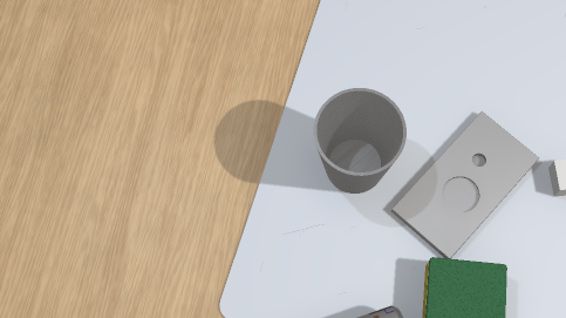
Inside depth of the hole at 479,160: 0.7cm
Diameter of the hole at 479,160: 1.4cm
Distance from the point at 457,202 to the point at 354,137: 12.2cm
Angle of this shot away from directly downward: 18°
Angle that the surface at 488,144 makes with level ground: 0°
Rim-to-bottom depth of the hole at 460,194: 0.4cm
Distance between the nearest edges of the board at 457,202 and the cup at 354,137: 2.8cm
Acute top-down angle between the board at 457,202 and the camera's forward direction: 48°
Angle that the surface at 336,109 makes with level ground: 83°
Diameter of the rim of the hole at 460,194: 3.7cm
